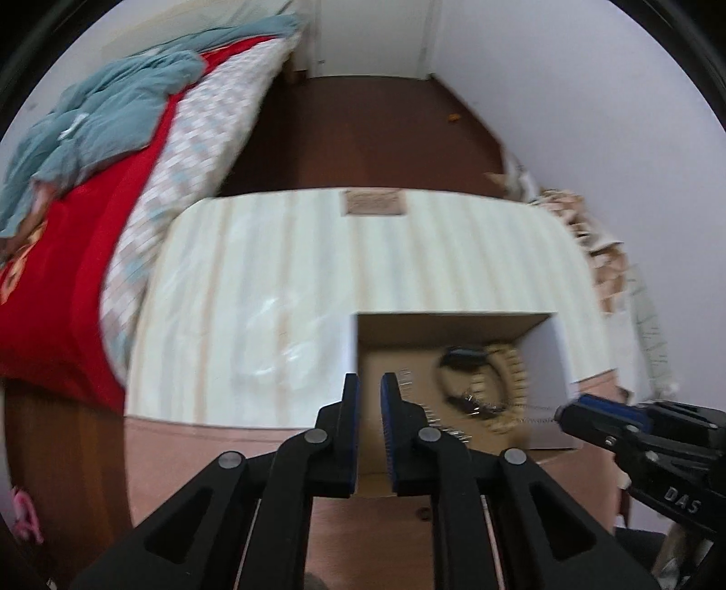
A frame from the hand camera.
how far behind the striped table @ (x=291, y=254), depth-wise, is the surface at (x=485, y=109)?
Roughly 0.877 m.
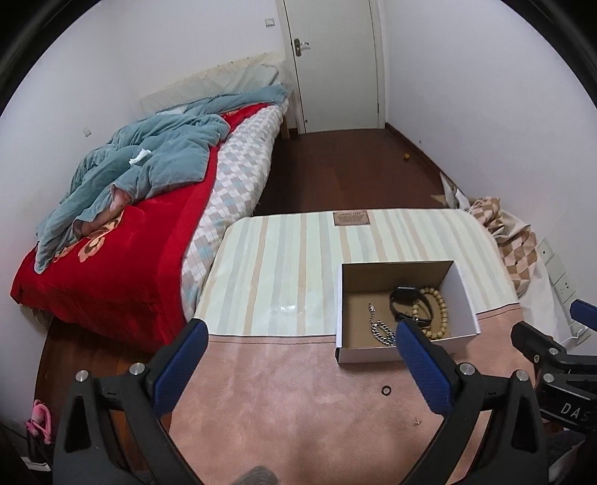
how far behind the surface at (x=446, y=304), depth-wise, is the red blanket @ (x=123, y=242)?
Roughly 0.133 m.
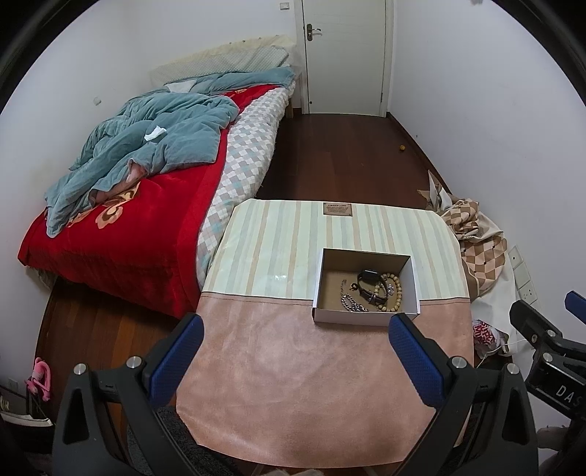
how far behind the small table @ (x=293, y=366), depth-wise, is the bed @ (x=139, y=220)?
Roughly 0.163 m.
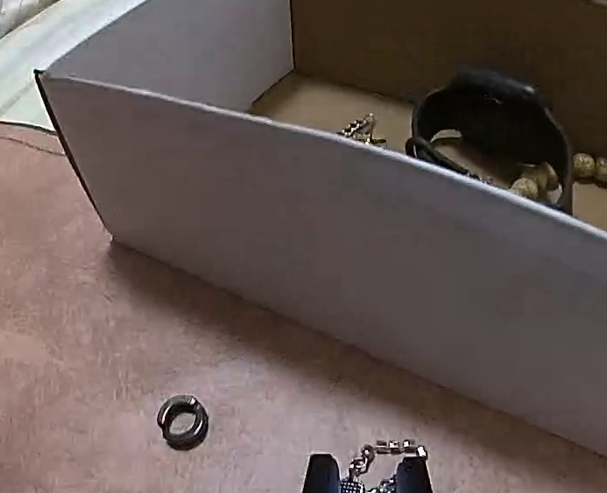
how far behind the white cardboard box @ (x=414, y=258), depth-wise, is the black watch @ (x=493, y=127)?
Roughly 0.076 m.
